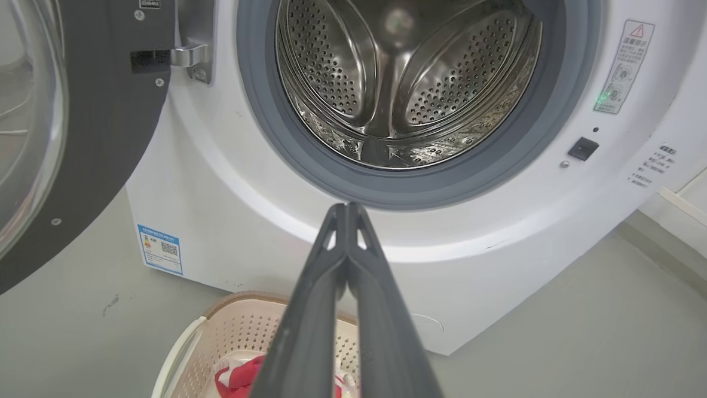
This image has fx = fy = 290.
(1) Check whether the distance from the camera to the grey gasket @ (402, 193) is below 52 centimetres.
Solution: yes
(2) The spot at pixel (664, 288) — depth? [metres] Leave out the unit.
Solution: 1.077
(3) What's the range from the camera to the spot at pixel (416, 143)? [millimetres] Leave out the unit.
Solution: 712
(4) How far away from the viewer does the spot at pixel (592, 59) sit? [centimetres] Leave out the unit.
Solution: 25.6
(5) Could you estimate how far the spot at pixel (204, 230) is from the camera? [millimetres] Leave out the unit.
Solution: 441
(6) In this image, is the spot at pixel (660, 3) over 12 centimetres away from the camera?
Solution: yes
